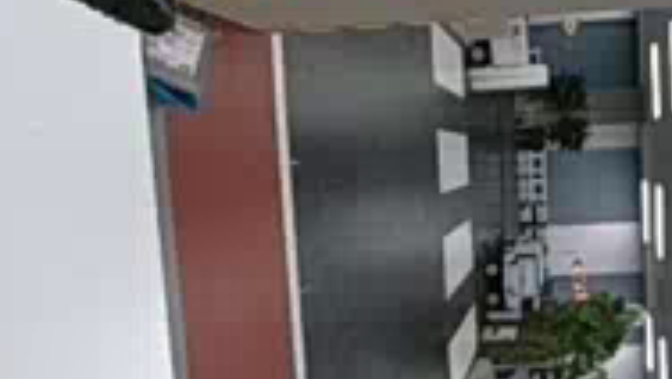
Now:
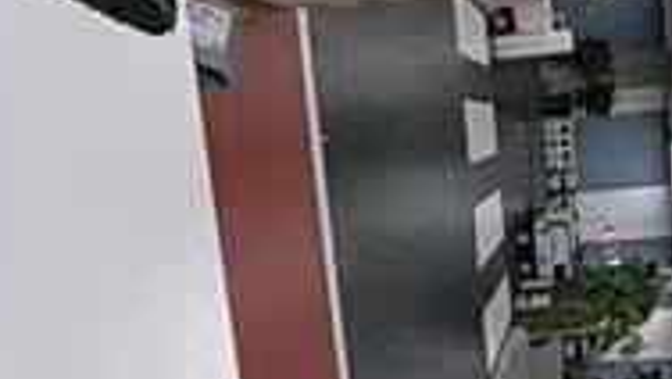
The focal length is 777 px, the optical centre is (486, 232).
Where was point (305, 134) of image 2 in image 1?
[274, 157]
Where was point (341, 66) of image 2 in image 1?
[313, 91]
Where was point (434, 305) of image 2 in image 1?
[400, 334]
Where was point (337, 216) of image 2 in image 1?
[304, 241]
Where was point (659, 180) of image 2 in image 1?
[629, 216]
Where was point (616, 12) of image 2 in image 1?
[591, 52]
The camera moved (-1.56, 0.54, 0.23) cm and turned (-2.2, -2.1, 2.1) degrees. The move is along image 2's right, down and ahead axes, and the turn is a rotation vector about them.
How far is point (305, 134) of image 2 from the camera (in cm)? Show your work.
Same point in image 1: (274, 157)
Lens distortion: small
With the camera's turn undone = (274, 157) rotated by (2.2, 2.1, -2.1) degrees = (300, 135)
Disparity in x = 300 - 305 = -5 px, too small to triangulate
Estimated depth ≈ 309.5 cm
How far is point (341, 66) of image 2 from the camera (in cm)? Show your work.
Same point in image 1: (313, 91)
Lens distortion: small
With the camera's turn undone = (313, 91) rotated by (2.2, 2.1, -2.1) degrees = (336, 67)
Disparity in x = 336 - 341 = -5 px, too small to triangulate
Estimated depth ≈ 353.9 cm
